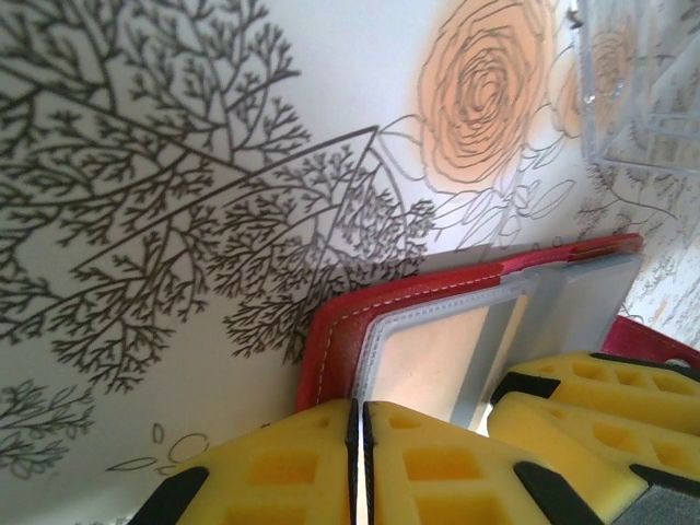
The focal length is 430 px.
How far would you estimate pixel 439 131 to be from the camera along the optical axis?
0.082 meters

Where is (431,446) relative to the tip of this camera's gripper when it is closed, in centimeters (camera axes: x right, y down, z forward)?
(1.1, -0.4, -2.4)

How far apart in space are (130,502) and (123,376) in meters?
0.029

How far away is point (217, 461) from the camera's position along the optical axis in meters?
0.065

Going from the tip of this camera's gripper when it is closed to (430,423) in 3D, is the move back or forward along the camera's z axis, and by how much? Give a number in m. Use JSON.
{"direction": "back", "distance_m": 0.017}

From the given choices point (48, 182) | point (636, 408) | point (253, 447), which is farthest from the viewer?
point (636, 408)

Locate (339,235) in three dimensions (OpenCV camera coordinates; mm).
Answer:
(-3, -5, 78)

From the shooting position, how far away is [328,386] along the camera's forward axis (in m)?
0.087

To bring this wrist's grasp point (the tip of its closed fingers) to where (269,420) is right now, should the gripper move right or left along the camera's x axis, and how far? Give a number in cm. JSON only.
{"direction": "left", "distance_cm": 2.0}

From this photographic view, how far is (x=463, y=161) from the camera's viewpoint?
0.296ft

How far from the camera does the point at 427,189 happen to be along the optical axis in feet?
0.287

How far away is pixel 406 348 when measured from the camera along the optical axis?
96mm

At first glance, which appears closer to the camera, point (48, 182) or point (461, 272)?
point (48, 182)

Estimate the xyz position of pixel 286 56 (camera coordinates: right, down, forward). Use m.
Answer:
(-0.009, -0.028, 0.058)

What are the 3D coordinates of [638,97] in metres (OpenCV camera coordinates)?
(0.084, -0.049, 0.125)

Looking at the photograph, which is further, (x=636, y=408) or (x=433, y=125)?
(x=636, y=408)

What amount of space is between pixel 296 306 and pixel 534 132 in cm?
7.0

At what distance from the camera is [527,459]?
6.4 centimetres

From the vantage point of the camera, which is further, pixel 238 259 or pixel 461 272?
pixel 461 272

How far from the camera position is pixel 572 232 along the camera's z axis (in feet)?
0.458

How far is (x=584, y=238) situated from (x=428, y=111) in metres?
0.099

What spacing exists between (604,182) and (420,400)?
93 millimetres

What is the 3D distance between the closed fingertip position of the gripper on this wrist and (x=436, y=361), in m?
0.025

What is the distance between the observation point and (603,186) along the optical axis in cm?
13.9

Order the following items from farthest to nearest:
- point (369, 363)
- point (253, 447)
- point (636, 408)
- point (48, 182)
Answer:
point (636, 408) > point (369, 363) > point (253, 447) > point (48, 182)

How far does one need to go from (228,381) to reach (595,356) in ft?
0.419

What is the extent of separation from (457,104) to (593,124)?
0.056 meters
